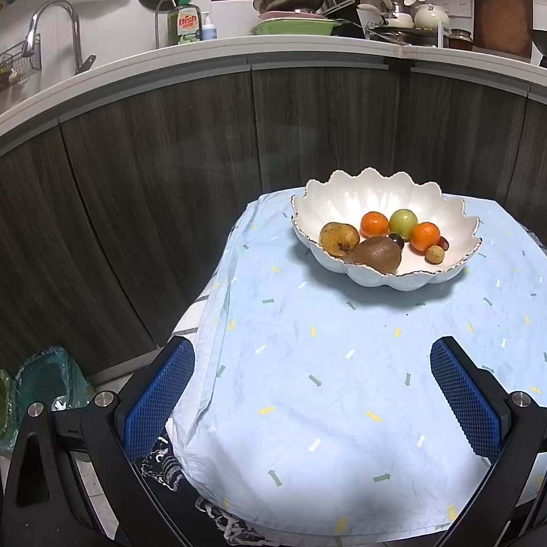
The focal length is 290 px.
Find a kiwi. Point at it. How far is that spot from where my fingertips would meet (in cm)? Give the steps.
Where the fingertips would meet: at (311, 331), depth ≈ 13.1 cm
Kiwi: at (378, 255), depth ≈ 34.8 cm
Forward = object depth - fingertip depth = 34.8 - 13.1 = 21.7 cm
Right of the fingertips ≈ 8.1 cm
Down from the fingertips ≈ -3.6 cm
Total distance = √(forward² + right² + down²) = √(21.7² + 8.1² + (-3.6)²) = 23.4 cm
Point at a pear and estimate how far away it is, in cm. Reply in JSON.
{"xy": [338, 239], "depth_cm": 37.6}
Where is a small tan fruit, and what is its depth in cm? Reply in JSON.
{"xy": [434, 255], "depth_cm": 38.4}
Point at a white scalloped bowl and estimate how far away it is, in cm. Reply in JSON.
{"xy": [410, 194], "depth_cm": 49.4}
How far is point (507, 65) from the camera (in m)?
0.395
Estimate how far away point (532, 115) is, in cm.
42.0
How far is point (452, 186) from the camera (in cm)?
69.1
